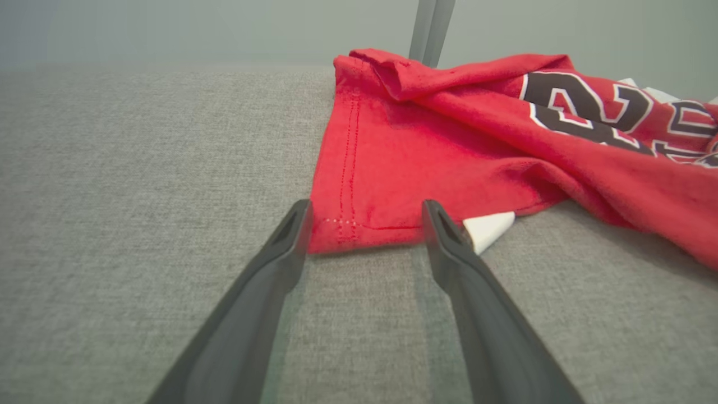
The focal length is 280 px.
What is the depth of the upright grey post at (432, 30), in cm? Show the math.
Actual size ≈ 6.2 cm
Opposite edges: (414, 25), (445, 34)
Apparent size = sqrt((445 - 414)^2 + (34 - 25)^2) = 32 px
Distance from the camera = focal length * actual size / apparent size = 280 * 6.2 / 32 = 54.2 cm
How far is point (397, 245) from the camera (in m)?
0.11
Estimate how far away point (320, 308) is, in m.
0.09
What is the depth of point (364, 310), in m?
0.09
